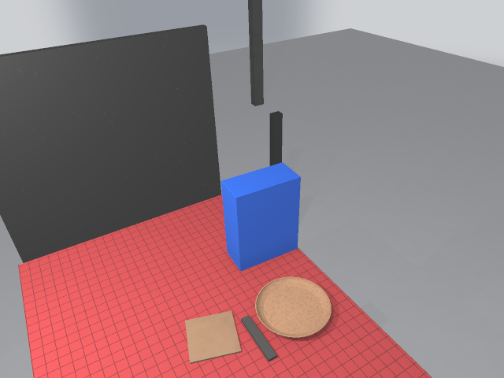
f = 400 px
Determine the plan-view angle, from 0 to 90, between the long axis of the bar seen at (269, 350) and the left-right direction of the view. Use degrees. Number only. 60
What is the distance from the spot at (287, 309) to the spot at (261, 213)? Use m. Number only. 0.18
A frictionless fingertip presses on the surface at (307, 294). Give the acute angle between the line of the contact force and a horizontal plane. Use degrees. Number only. 89
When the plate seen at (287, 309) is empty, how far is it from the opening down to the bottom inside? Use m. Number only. 0.01
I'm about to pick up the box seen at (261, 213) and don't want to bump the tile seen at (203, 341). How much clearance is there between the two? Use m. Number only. 0.10
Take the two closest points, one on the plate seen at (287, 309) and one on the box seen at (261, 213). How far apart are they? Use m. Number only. 0.07
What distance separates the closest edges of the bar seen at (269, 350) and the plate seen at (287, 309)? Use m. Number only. 0.01
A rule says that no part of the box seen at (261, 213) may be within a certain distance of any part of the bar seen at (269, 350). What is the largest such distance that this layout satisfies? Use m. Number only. 0.11
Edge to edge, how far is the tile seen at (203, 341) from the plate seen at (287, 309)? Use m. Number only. 0.04
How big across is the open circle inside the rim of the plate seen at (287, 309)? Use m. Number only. 0.13
